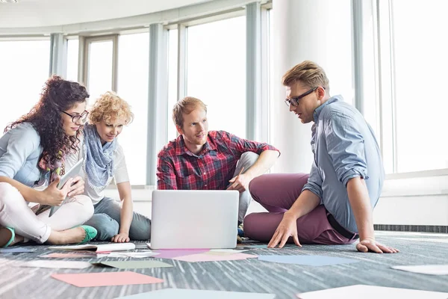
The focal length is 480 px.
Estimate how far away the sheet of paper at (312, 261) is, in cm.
130.8
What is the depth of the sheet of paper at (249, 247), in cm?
179.6
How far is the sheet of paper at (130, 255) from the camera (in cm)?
148.9
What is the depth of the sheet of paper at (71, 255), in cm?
143.9
